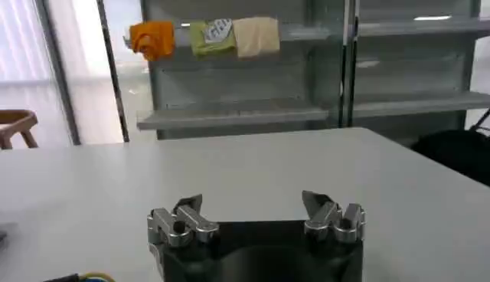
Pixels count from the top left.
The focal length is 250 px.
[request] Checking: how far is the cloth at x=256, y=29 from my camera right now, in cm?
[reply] Maybe 106.9 cm.
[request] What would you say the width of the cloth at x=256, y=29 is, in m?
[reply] It measures about 0.186 m.
